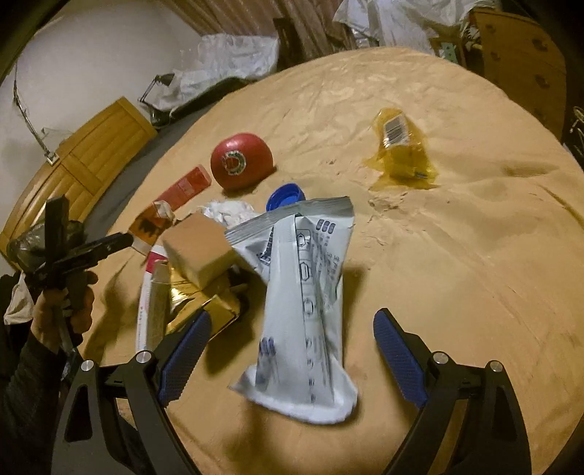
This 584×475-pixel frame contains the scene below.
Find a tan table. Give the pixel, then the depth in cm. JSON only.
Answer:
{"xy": [456, 255], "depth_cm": 12.9}

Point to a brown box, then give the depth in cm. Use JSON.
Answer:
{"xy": [199, 248], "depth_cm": 14.0}

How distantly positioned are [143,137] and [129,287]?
1712 mm

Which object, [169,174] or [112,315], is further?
[169,174]

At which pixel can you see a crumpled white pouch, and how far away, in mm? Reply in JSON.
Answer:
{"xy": [302, 321], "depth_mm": 106}

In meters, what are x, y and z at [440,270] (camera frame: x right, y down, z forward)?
(0.103, 0.016, 0.130)

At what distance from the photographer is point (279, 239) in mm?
118

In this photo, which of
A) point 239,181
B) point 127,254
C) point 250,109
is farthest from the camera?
point 250,109

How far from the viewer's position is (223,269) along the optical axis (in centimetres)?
14.2

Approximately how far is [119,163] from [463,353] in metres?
1.863

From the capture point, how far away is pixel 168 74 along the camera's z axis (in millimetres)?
1185

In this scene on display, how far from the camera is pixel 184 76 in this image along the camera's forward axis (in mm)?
1388

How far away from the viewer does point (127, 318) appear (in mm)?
234

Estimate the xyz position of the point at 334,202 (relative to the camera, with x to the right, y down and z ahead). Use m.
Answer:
(0.025, -0.025, 0.123)

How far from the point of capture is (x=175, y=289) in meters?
0.143

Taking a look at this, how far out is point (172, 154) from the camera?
2.195 ft

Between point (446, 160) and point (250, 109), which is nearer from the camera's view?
point (446, 160)

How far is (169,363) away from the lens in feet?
0.227

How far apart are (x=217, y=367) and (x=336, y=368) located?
0.327 feet

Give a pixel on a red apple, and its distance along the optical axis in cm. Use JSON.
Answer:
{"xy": [241, 160], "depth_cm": 22.2}

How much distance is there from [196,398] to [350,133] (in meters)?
0.345
